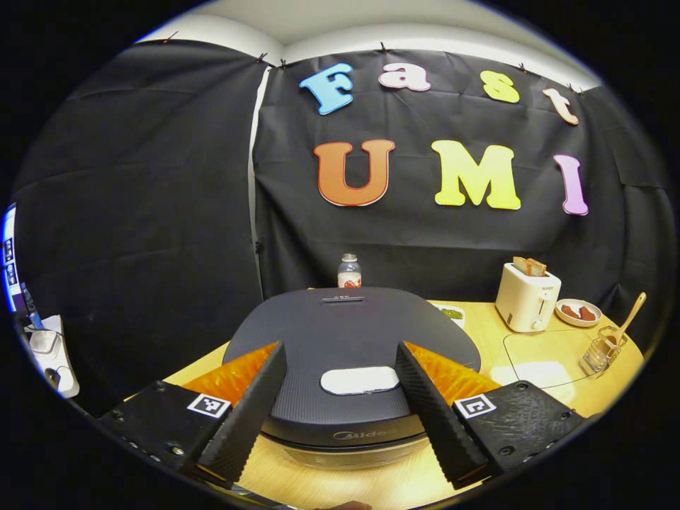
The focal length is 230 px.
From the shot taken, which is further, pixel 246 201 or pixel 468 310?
pixel 246 201

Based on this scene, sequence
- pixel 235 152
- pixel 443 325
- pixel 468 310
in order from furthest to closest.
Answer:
1. pixel 235 152
2. pixel 468 310
3. pixel 443 325

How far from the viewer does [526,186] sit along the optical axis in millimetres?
586

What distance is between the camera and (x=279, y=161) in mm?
835

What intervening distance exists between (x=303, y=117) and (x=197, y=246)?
0.729m

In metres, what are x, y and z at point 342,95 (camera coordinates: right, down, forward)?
(0.000, -0.760, 0.729)

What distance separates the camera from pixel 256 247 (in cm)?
93.1

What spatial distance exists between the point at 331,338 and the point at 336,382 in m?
0.062

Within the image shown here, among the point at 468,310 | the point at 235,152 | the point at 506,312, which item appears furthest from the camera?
the point at 235,152

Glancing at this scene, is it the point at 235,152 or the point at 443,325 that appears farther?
the point at 235,152

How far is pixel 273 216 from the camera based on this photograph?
0.898 meters

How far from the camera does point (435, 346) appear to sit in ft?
0.533

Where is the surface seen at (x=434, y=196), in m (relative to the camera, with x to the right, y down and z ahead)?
(0.325, -0.232, 0.712)

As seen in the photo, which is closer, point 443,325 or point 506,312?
point 443,325

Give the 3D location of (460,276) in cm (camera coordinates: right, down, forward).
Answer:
(42.8, 8.6, 72.0)

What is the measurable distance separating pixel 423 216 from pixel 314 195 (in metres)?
0.407

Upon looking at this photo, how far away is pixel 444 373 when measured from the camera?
0.097 m

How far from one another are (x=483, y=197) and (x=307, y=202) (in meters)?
0.651

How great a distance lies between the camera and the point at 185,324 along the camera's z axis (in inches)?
27.33

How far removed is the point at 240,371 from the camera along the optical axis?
0.102m

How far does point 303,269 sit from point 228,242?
0.334 m

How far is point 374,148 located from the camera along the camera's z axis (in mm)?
742

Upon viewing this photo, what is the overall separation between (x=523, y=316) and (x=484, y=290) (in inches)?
12.49
